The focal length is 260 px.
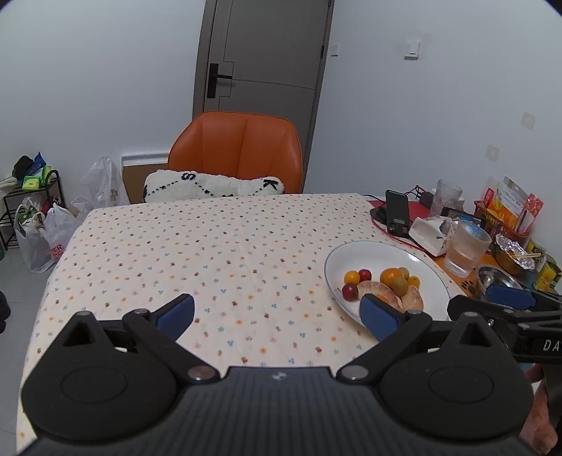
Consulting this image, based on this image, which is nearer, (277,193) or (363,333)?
(363,333)

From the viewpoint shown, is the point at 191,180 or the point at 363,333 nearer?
the point at 363,333

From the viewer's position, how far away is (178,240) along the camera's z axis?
0.440 meters

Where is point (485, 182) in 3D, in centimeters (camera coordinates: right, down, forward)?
(75.5, -19.0, 72.0)

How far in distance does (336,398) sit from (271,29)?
1.914 meters

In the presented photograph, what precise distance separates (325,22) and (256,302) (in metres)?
1.978

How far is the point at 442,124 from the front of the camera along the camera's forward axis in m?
0.869

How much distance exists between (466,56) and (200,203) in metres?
1.129

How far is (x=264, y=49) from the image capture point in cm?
142.1

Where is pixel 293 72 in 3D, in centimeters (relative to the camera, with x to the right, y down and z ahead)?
(9.8, -113.6, 157.3)

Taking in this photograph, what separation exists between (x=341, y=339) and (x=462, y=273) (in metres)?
0.342

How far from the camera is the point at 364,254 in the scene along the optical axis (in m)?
0.431

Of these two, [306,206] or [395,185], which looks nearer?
[306,206]

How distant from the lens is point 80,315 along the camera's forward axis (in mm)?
75

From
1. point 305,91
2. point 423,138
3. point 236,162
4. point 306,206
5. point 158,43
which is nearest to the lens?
point 306,206

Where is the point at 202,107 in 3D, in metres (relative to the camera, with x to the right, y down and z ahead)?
(-0.500, -0.829, 1.511)

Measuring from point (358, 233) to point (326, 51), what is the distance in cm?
166.8

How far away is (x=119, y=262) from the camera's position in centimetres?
36.4

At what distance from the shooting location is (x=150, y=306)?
1.006 ft

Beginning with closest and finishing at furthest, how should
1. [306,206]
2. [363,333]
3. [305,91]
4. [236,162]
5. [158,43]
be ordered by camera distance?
[363,333], [306,206], [236,162], [158,43], [305,91]

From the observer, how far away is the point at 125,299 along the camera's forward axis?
1.006ft

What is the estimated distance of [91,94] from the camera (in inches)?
45.94

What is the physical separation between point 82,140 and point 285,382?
1919 millimetres
